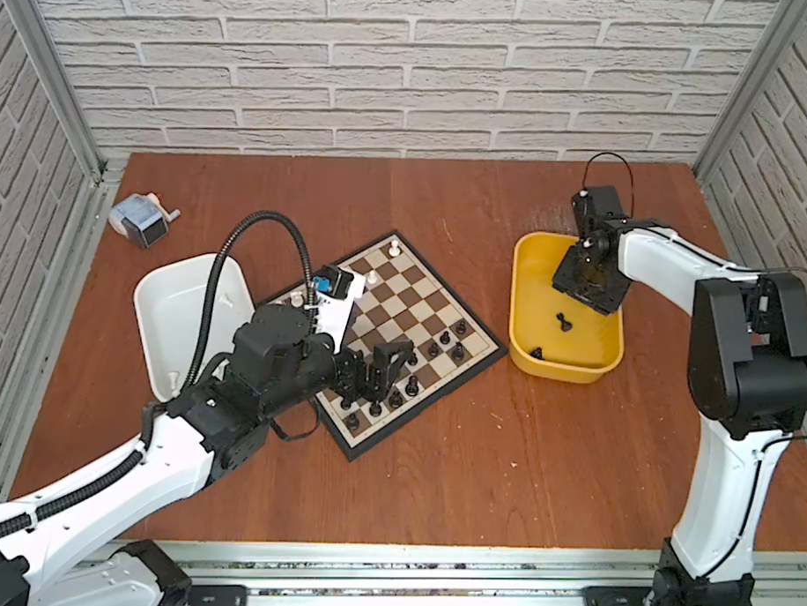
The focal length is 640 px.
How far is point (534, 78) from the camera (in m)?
1.142
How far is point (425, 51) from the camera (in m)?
1.098
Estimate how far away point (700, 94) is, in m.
1.167
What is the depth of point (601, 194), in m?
0.867
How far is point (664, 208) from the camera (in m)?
1.206
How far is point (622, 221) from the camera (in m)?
0.790
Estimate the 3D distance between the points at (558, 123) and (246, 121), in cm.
59.6
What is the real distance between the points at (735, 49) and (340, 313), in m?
0.869
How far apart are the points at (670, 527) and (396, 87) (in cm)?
80.2
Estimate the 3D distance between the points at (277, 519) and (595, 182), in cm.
84.8
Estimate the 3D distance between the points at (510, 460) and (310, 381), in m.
0.364
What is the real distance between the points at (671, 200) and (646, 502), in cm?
60.0
